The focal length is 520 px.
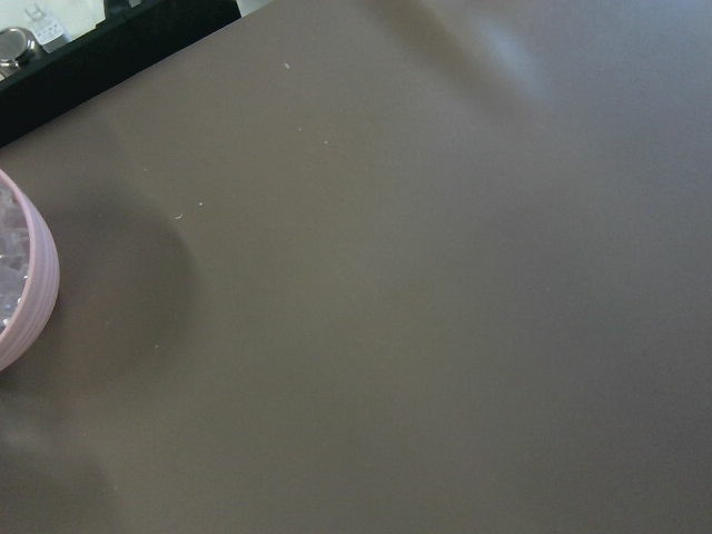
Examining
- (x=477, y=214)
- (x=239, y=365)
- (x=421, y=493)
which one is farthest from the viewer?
(x=477, y=214)

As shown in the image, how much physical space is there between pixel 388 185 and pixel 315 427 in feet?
0.737

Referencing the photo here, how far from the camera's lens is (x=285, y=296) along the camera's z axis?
456mm

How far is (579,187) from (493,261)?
0.356ft

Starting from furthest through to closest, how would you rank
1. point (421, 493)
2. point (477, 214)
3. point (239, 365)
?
point (477, 214) → point (239, 365) → point (421, 493)

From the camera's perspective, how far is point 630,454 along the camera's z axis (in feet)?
1.367

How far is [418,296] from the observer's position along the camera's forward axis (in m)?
0.453

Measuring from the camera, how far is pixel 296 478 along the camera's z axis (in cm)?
41.8

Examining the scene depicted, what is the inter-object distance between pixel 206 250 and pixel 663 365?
40.7 centimetres

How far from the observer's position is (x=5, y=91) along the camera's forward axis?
46.3cm

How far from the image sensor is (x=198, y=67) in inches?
20.30

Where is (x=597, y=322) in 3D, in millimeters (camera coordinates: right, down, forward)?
(207, 45, 444)

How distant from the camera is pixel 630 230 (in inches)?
18.24

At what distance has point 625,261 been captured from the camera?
0.456 meters

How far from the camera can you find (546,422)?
1.392 feet

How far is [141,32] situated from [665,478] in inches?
23.74

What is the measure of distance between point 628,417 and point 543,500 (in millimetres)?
97

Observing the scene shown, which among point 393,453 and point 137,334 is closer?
point 393,453

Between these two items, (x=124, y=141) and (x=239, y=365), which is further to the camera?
(x=124, y=141)

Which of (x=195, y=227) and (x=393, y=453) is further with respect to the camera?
(x=195, y=227)

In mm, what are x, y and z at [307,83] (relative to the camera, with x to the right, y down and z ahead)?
(-48, -183, 508)

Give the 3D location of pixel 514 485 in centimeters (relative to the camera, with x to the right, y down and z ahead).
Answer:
(12.6, 17.2, 41.3)

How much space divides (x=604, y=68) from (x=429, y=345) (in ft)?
1.062
